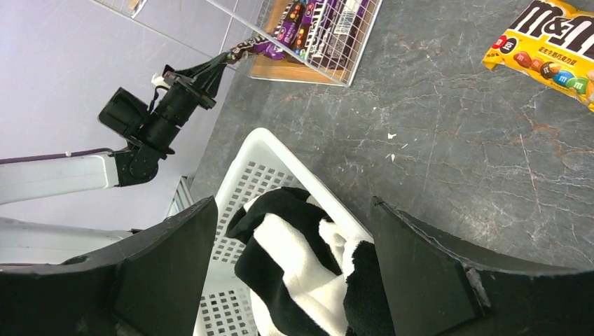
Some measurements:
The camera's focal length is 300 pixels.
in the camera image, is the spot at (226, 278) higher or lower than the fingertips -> lower
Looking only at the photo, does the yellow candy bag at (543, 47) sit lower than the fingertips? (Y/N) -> N
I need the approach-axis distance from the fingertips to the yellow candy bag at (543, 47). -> approx. 12.4 centimeters
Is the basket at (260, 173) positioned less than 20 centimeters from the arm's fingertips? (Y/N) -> N
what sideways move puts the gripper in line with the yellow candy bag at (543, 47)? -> 18.0 centimeters to the right
